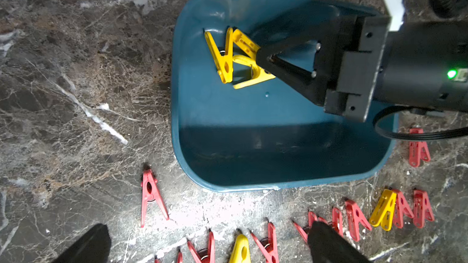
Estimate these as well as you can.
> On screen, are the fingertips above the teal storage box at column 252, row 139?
No.
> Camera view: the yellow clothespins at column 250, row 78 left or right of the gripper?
Right, as far as I can tell.
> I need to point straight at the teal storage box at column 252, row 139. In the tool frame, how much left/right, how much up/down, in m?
It's 0.055 meters right and 0.050 meters down.
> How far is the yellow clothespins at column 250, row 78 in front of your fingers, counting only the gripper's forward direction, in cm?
Close to 17.3 centimeters.
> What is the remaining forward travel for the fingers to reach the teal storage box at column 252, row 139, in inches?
Something like 5.8 inches.
